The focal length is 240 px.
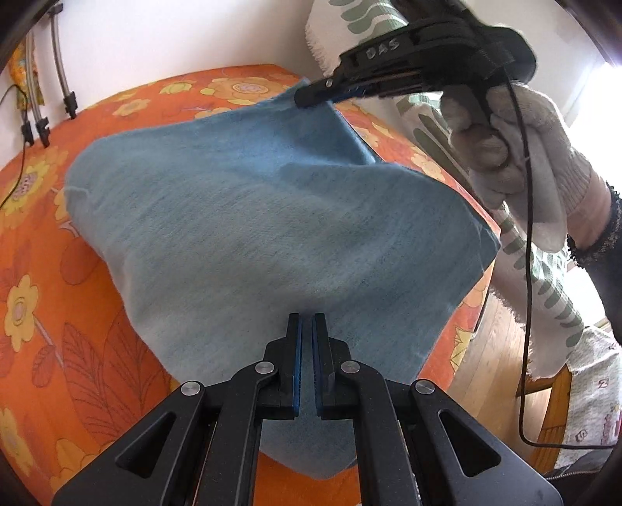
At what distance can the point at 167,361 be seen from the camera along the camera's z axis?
0.100 meters

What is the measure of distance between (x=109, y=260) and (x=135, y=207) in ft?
0.125

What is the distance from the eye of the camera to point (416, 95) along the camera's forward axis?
0.355m

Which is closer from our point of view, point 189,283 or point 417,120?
point 189,283

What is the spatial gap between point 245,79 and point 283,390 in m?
0.503

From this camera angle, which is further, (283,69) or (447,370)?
(283,69)

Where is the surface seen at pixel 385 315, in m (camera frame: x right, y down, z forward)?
(0.045, 0.034, 0.131)

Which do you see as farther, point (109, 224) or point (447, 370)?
point (447, 370)

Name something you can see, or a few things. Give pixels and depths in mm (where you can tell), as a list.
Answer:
- bed (47, 311)
- pants (272, 234): 128 mm

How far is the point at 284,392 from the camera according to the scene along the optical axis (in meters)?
0.067

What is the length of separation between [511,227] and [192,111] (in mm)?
571

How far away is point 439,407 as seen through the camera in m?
0.052

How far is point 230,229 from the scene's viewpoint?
0.124 metres

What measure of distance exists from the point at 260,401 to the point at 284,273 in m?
0.069

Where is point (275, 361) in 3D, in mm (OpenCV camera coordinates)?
(-11, 38, 81)

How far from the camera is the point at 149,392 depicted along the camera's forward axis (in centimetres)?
10.3

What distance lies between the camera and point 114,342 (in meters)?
0.110

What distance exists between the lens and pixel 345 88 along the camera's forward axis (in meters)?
0.140
